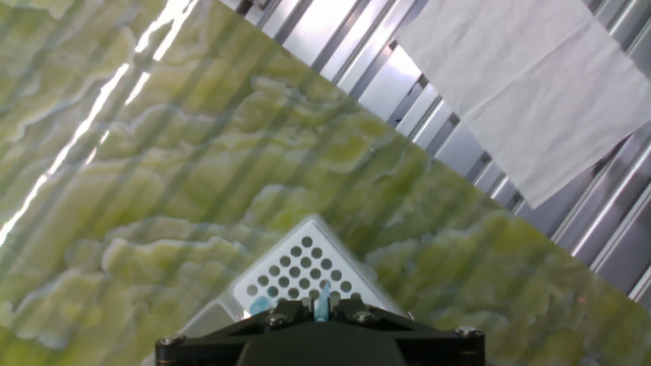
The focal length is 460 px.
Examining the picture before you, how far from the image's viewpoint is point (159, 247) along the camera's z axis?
15.24 inches

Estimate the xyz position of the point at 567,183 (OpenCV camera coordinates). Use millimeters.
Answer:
(196, 4, 379)

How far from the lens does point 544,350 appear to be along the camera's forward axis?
37.5 centimetres

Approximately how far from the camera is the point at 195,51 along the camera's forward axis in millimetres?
388

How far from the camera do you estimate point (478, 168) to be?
380 millimetres

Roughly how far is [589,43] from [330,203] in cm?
25.0

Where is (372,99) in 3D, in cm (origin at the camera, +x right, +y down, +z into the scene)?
(3.7, -6.7, 38.4)

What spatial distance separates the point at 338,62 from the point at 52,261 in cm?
29.4

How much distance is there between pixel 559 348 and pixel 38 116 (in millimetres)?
474

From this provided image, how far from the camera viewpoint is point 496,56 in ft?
1.248

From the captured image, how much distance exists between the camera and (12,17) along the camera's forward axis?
15.48 inches

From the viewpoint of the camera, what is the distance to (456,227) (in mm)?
379

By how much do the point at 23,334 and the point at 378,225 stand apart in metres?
0.315

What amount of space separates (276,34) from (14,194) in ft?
0.854

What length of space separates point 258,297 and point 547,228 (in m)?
0.239

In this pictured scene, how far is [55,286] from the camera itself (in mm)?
390

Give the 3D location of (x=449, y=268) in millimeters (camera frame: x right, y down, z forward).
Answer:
(99, 74, 379)

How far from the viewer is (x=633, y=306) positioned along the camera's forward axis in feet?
1.226
